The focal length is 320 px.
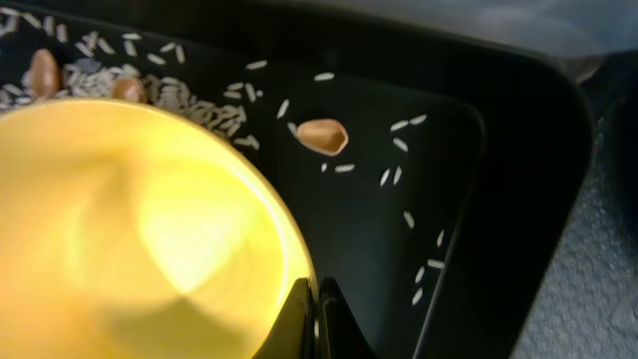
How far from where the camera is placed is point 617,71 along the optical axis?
0.352 feet

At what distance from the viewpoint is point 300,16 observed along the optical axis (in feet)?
0.34

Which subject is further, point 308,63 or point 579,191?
point 308,63

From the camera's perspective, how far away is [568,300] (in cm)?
13.2

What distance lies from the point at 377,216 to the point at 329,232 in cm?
2.1

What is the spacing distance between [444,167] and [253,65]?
0.08m

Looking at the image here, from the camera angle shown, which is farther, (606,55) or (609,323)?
(609,323)

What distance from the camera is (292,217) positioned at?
0.12 metres

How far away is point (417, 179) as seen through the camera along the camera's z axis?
0.420 ft

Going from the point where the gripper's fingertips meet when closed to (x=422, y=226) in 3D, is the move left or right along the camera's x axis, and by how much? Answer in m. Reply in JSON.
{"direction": "right", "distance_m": 0.043}

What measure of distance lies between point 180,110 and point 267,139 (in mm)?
37

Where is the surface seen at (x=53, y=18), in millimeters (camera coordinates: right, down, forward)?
(-105, -64, 126)

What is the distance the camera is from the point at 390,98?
12.3 cm

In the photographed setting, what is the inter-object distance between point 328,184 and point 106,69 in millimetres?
100

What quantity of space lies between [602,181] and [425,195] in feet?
0.22

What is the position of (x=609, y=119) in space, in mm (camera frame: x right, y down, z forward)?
(106, -22, 117)

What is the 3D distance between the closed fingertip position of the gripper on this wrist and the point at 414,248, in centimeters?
5.6

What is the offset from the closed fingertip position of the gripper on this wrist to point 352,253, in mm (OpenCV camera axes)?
(15, -3, 41)

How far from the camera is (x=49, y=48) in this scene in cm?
12.9

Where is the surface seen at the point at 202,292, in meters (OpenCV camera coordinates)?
(-0.048, 0.047, 0.134)

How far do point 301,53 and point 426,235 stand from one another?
0.284ft

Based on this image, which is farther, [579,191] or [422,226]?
[422,226]

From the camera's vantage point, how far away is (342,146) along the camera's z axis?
0.416 ft

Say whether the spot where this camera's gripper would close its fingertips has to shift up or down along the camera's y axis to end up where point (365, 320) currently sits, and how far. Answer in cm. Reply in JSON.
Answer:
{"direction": "down", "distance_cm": 2.8}

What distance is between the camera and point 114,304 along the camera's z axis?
130 mm
